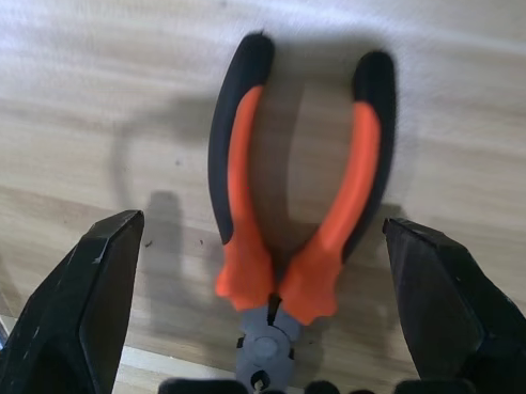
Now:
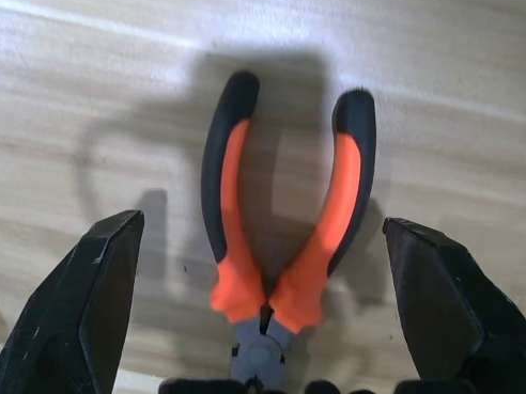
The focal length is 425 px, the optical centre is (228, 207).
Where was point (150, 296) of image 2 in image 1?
[165, 272]
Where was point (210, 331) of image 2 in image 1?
[229, 310]
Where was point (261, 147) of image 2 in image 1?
[282, 105]
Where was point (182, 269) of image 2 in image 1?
[198, 242]
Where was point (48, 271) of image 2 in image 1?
[61, 244]
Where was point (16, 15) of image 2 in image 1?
out of view
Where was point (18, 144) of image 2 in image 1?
[27, 110]
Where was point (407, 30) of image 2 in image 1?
out of view
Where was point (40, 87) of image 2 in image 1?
[47, 47]
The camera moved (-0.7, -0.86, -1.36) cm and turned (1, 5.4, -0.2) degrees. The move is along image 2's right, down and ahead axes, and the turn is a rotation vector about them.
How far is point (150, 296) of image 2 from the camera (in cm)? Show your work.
In image 1: (165, 272)
Lens distortion: small
With the camera's turn undone = (165, 272) rotated by (-1, -5.4, 0.2) degrees = (123, 281)
Shift in x = 123 - 150 = -27 px
Pixels from centre = 123 - 228 = -105 px
Depth = (focal length * move right - pixels from centre * move ahead) / shift = (425 * (-0.7) - (-105) * (-1.36)) / (-27) = (-297.5 - 142.8) / (-27) = -440.3 / (-27) = 16.3 cm
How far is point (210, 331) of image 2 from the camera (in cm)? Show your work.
In image 1: (229, 310)
Lens distortion: small
With the camera's turn undone = (229, 310) rotated by (-1, -5.4, 0.2) degrees = (188, 318)
Shift in x = 188 - 210 = -22 px
Pixels from centre = 188 - 228 = -40 px
Depth = (focal length * move right - pixels from centre * move ahead) / shift = (425 * (-0.7) - (-40) * (-1.36)) / (-22) = (-297.5 - 54.4) / (-22) = -351.9 / (-22) = 16.0 cm
